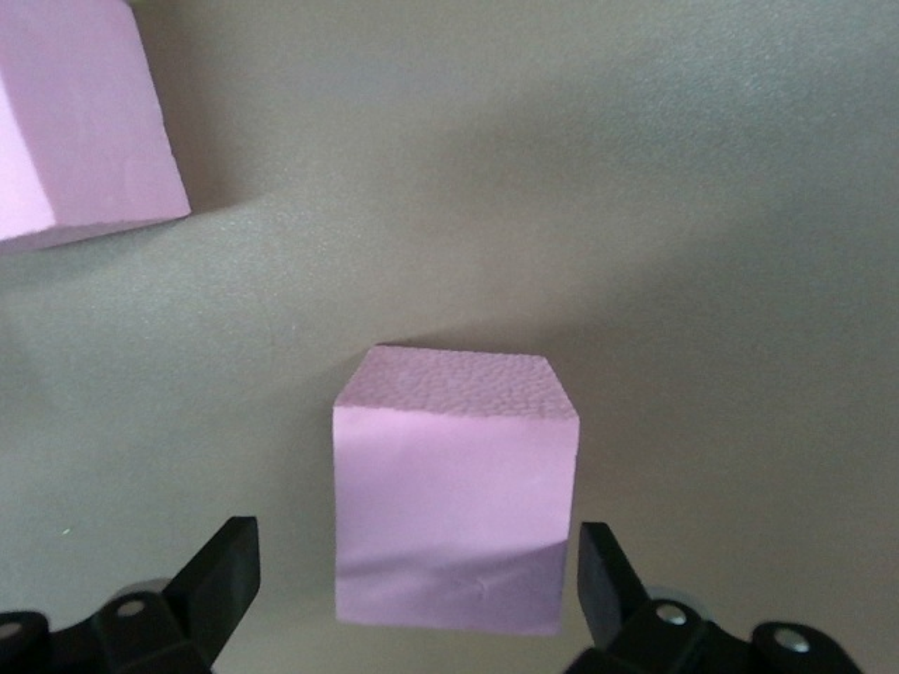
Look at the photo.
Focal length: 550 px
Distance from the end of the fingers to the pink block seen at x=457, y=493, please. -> 4.0 cm
